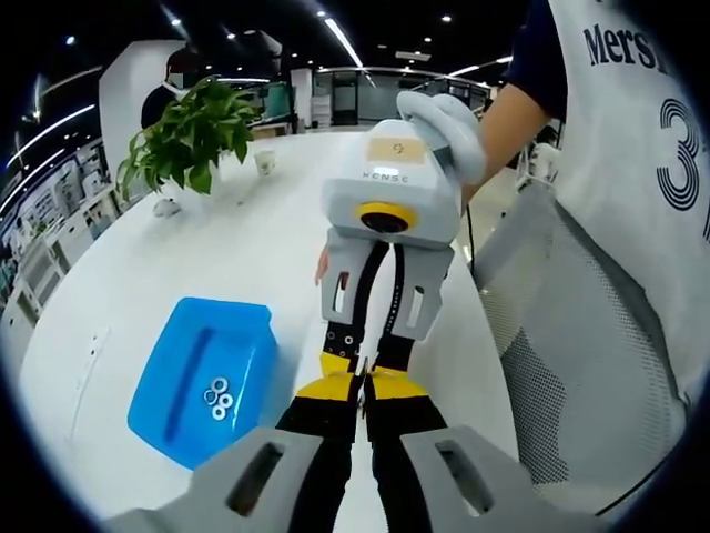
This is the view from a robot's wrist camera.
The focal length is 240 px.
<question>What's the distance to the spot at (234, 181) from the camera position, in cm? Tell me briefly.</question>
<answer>The range from the camera to the spot at (234, 181) is 66.8 centimeters.</answer>
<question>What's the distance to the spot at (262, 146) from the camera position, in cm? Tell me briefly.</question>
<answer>The range from the camera to the spot at (262, 146) is 116.9 centimeters.</answer>
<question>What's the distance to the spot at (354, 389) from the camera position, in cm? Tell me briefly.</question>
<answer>The range from the camera to the spot at (354, 389) is 9.7 centimeters.</answer>
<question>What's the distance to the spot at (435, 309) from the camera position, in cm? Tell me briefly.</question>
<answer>The range from the camera to the spot at (435, 309) is 13.9 centimeters.</answer>
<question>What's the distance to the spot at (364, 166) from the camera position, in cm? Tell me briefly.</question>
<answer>The range from the camera to the spot at (364, 166) is 9.1 centimeters.</answer>
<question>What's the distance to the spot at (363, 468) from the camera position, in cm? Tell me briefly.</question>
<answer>The range from the camera to the spot at (363, 468) is 14.0 centimeters.</answer>
